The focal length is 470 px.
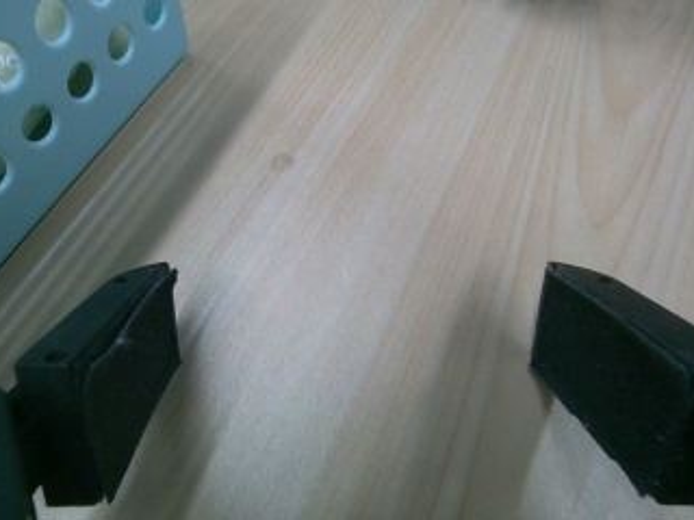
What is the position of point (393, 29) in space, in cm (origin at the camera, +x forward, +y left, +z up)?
(15.8, -1.5, 7.7)

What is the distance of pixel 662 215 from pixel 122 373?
0.134m

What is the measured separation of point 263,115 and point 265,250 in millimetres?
45

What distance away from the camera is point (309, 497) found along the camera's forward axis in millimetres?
89

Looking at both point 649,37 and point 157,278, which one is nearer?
point 157,278

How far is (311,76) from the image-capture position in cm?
14.4

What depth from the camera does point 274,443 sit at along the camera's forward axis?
3.66 inches

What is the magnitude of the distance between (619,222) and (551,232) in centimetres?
1.9

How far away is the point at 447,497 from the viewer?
92mm

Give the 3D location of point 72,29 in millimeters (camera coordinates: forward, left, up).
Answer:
(96, 59, 50)

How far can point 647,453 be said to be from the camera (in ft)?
0.224

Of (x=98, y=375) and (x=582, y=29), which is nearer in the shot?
(x=98, y=375)

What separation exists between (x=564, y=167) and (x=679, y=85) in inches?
2.18

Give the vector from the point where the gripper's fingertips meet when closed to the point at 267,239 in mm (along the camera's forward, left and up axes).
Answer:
(2, 20, 13)

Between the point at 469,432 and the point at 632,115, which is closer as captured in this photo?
the point at 469,432

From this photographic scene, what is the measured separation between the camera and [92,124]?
4.49 inches

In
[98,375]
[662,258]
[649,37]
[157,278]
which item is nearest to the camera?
[98,375]

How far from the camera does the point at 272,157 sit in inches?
5.04

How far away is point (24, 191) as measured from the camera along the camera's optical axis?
10.1 cm

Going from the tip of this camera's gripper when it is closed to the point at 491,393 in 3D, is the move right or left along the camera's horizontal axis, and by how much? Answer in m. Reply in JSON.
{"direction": "right", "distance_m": 0.030}

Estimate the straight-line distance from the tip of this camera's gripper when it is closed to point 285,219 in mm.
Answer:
25

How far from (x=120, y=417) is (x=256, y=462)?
0.114 ft

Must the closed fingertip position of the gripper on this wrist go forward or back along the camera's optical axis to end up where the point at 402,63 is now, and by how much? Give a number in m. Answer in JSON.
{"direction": "forward", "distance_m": 0.036}

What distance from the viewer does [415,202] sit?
0.125 metres

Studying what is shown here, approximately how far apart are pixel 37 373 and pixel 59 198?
7.7 centimetres

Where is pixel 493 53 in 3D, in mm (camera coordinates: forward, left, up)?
(156, -47, 67)

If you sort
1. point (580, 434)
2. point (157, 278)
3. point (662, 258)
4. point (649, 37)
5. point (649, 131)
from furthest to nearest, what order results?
point (649, 37) → point (649, 131) → point (662, 258) → point (580, 434) → point (157, 278)
